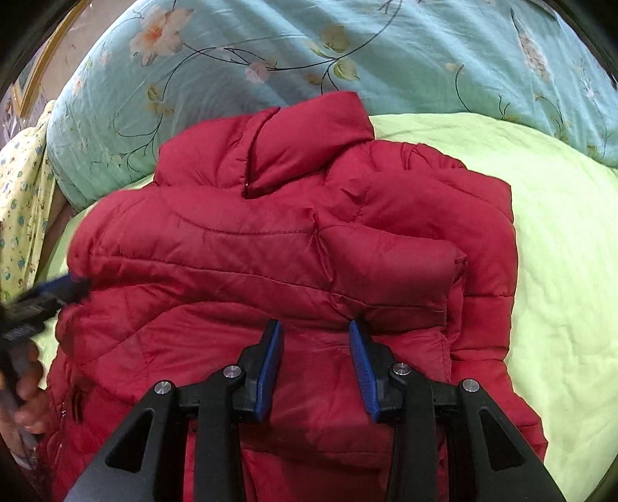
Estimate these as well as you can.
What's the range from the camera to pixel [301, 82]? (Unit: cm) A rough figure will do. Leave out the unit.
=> 23
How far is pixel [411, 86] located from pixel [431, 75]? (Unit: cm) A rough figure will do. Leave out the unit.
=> 3
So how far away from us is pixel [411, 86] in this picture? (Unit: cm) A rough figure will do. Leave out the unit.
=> 22
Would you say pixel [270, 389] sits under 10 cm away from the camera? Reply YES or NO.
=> YES
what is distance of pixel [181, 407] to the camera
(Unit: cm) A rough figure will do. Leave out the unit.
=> 6
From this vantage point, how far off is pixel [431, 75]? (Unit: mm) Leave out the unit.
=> 196
